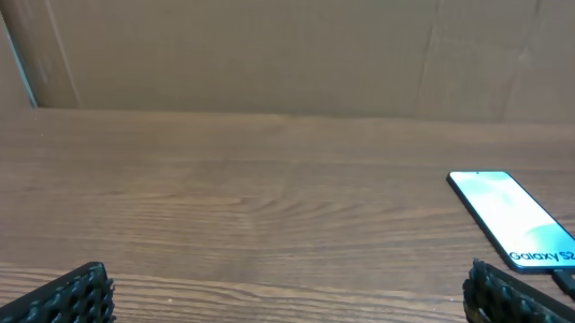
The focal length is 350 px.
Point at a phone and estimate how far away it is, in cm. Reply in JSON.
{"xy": [534, 244], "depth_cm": 32.6}
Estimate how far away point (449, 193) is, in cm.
41.1
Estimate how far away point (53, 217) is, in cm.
38.3
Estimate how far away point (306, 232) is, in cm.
35.6
